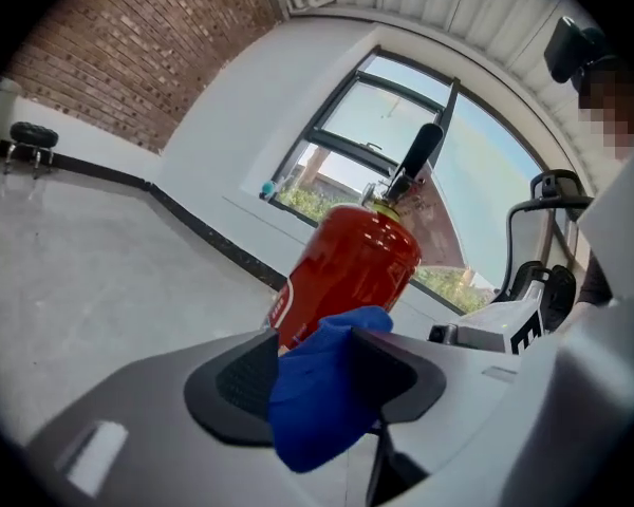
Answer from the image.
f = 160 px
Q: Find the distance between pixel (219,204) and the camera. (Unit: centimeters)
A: 84.9 centimeters
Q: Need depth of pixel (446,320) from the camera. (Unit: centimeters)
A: 69.6 centimeters
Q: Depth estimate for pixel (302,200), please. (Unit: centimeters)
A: 115.7 centimeters
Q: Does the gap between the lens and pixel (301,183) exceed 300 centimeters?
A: No
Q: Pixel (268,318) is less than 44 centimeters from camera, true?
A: Yes
